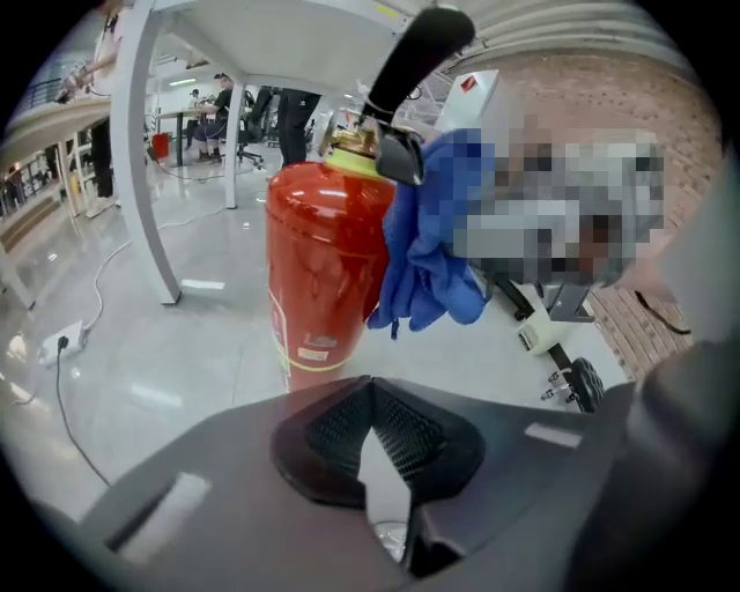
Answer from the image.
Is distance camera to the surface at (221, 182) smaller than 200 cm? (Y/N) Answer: Y
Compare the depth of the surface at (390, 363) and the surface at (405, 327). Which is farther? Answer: the surface at (405, 327)
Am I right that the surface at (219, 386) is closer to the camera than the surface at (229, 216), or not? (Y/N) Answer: Y
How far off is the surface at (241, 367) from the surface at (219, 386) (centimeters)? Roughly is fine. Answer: 7 cm
